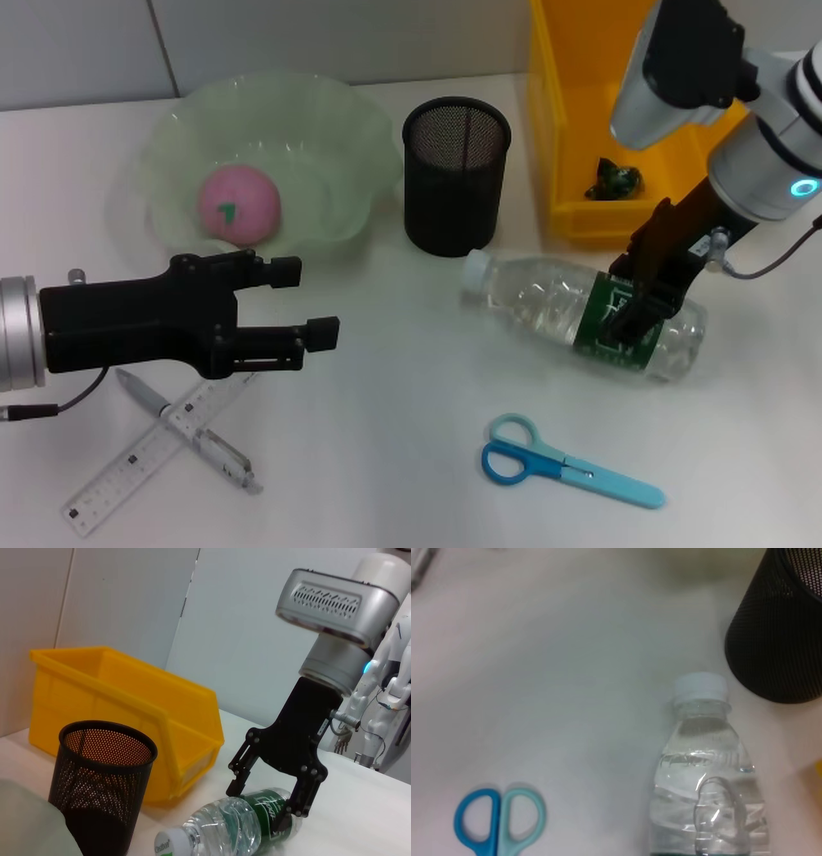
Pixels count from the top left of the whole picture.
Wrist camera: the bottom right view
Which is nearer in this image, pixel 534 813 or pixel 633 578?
pixel 534 813

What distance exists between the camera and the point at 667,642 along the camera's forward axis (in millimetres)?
276

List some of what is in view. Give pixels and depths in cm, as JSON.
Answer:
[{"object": "bottle", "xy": [703, 766], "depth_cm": 21.4}]

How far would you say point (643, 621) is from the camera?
0.282 metres

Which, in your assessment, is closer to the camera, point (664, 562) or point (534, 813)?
point (534, 813)

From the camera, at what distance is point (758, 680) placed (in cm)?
24.5

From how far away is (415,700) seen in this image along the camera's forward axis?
26.3cm

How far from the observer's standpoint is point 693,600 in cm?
28.8

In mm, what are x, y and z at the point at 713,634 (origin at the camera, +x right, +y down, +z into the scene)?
(66, -49, 278)

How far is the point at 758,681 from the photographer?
24.7 centimetres

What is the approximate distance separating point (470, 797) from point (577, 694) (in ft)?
0.303

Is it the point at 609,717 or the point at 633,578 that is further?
the point at 633,578

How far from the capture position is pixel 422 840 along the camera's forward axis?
0.758 feet

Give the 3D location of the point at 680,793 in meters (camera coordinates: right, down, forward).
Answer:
(0.032, 0.048, 0.208)

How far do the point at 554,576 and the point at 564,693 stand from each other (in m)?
0.097

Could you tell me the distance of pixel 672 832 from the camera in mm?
202

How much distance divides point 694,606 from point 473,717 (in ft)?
0.570

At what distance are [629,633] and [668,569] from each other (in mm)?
62
